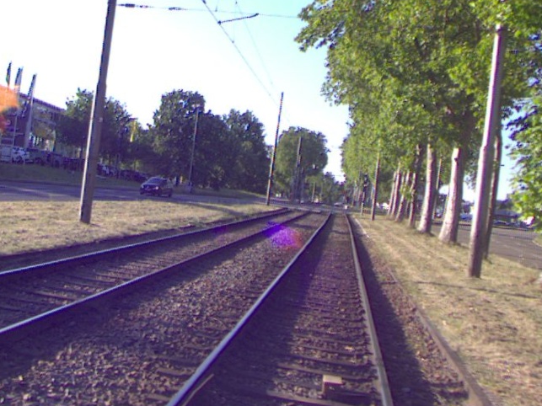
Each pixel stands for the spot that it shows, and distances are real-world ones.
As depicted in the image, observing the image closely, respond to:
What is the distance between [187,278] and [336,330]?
4689 mm

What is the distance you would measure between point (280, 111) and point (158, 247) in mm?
54050

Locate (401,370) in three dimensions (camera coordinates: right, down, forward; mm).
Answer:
(1340, 1723, 9409)

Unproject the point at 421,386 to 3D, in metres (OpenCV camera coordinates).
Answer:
(1.42, 1.73, 8.66)

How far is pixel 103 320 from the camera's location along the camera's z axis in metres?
9.72

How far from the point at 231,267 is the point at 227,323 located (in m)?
7.75

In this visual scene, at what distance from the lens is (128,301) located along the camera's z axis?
1127 cm

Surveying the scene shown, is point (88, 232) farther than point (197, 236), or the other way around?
point (197, 236)

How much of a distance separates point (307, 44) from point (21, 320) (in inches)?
1312

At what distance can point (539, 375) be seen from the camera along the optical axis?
30.9 ft

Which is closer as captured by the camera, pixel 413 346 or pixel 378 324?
pixel 413 346

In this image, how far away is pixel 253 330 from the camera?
10489mm

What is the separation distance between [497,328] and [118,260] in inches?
291

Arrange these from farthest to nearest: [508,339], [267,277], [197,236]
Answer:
1. [197,236]
2. [267,277]
3. [508,339]

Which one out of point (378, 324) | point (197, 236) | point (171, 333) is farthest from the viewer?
point (197, 236)

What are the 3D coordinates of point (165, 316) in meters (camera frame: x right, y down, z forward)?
(-1.33, 1.37, 10.39)

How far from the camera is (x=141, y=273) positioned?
15.2m

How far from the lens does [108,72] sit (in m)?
21.5

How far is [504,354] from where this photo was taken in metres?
10.5

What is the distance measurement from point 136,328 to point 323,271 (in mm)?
11938

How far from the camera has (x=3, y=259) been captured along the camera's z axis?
13047 mm

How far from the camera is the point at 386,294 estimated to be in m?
17.1

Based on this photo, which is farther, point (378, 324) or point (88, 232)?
point (88, 232)
